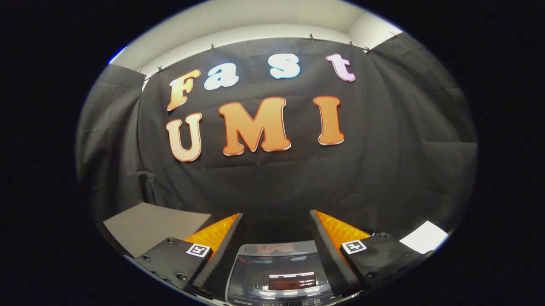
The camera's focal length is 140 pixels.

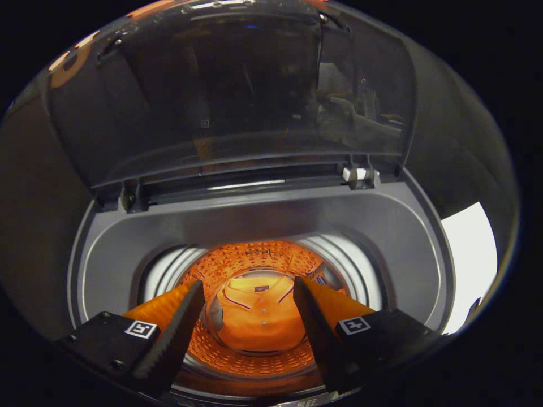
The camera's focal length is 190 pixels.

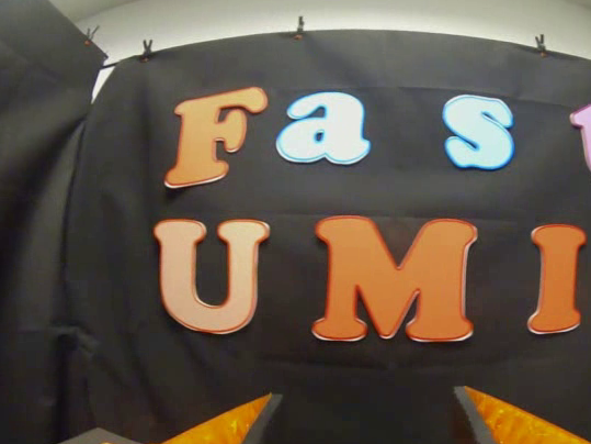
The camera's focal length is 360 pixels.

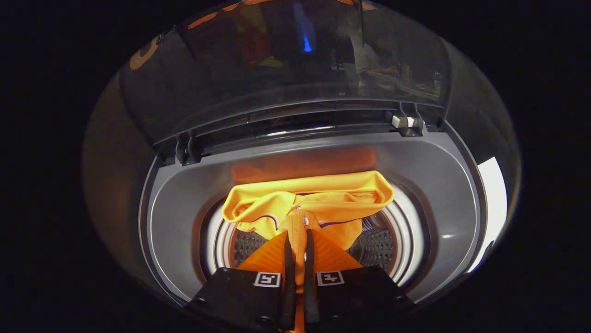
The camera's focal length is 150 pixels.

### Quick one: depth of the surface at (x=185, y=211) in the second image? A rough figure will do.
0.14 m

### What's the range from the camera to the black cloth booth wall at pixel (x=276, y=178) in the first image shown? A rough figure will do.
0.76 m

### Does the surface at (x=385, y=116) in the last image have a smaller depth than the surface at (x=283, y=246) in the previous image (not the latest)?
yes

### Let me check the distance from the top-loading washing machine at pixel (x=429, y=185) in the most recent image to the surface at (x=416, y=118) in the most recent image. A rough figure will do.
0.09 m

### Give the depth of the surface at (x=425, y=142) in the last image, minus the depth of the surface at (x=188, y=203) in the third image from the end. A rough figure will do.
-0.04 m

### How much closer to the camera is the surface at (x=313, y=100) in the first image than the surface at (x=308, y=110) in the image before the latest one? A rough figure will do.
0.27 m

